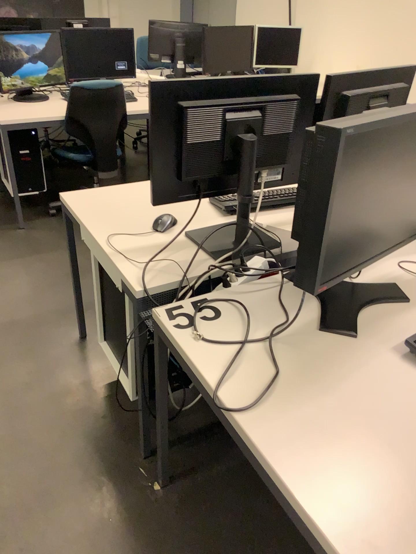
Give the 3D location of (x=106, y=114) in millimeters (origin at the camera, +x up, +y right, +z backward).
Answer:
(1014, -654, -2984)

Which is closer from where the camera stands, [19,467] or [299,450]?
[299,450]

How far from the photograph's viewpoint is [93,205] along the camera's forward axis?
176cm

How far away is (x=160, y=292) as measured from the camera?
132 cm

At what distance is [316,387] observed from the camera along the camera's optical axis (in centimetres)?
99

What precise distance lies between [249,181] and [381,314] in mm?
543

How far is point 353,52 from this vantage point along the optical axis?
4047mm

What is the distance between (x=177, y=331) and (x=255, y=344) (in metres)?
0.19

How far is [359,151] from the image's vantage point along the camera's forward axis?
958 mm

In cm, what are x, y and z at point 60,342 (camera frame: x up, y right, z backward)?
(-34, -69, -218)

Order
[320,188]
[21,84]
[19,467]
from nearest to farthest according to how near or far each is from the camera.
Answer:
[320,188]
[19,467]
[21,84]

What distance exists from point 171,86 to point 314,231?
1.96ft

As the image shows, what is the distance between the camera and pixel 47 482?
156 centimetres

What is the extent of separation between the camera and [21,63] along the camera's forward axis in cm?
319

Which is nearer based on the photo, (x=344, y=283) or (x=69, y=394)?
(x=344, y=283)

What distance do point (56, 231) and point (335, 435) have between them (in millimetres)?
2716

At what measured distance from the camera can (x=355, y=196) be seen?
1.01 metres

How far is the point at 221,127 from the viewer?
138 cm

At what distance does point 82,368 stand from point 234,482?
845mm

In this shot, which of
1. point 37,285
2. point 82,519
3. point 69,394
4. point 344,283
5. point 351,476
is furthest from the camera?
point 37,285

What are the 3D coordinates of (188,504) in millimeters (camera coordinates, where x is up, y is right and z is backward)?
(-767, -61, -1513)

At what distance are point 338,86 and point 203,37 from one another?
9.19ft

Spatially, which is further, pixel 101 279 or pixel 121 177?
pixel 121 177
